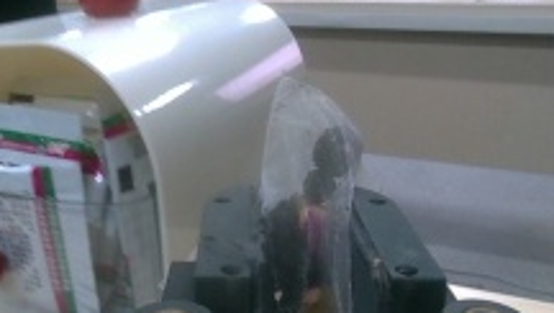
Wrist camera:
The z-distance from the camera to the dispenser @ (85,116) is 0.189 m.
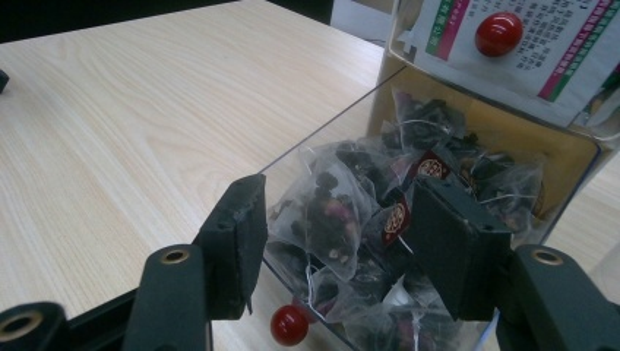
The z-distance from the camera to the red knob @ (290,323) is 0.140 m.
